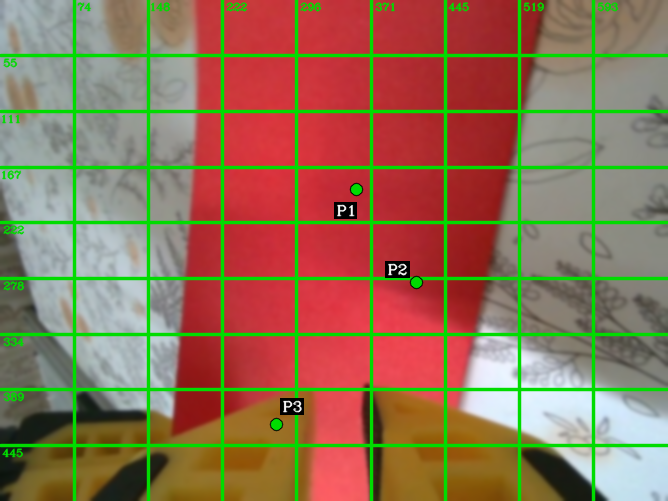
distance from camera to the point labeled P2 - 11.6 cm.
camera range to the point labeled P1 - 12.1 cm.
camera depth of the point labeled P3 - 7.2 cm.
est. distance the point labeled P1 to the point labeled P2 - 3.2 cm.
